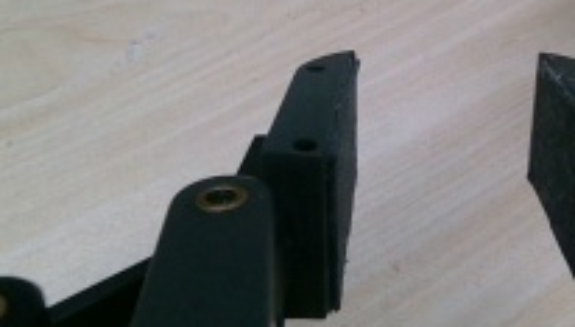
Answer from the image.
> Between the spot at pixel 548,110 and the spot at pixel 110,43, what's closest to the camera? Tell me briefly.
Closer: the spot at pixel 548,110
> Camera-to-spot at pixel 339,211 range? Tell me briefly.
Estimated at 8.4 centimetres.
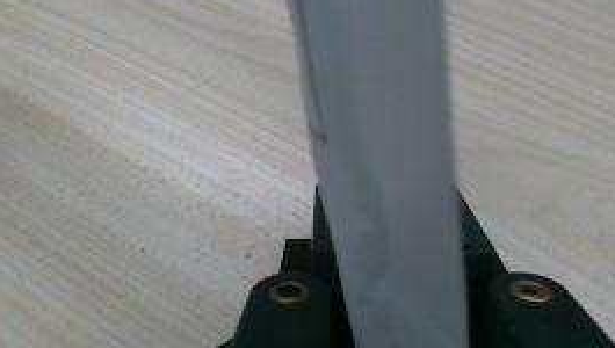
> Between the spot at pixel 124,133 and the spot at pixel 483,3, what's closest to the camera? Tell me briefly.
Closer: the spot at pixel 124,133
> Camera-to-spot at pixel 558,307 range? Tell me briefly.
Estimated at 6.8 centimetres.
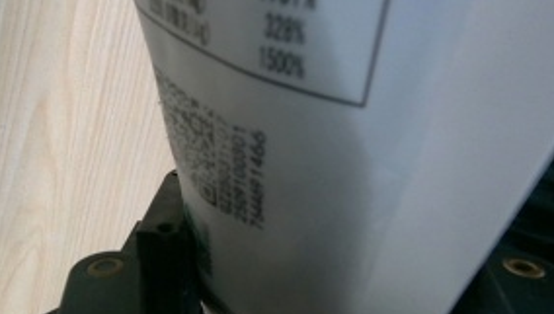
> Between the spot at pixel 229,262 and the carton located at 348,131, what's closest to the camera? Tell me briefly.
Closer: the carton located at 348,131
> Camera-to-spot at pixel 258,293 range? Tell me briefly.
Estimated at 7.3 centimetres.
